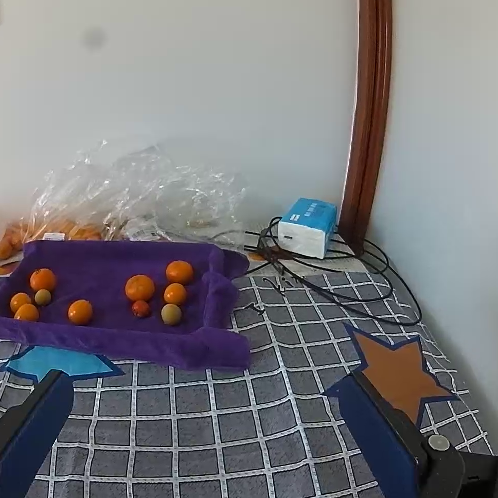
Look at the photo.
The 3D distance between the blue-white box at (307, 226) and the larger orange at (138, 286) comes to 0.30m.
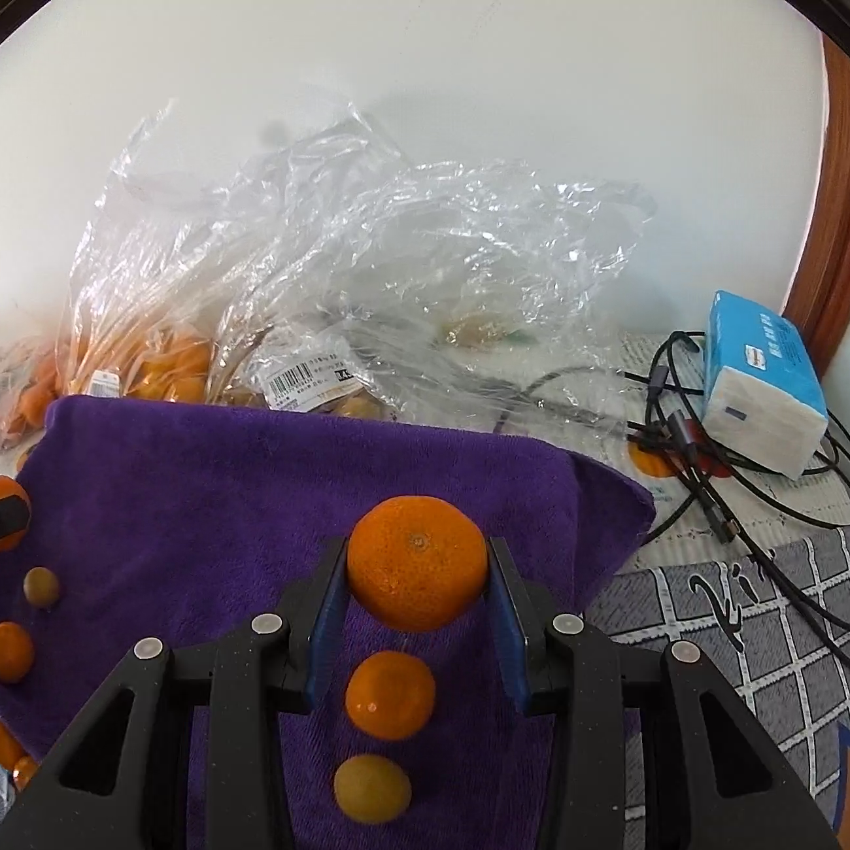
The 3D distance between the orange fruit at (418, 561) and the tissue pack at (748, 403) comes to 0.22m.
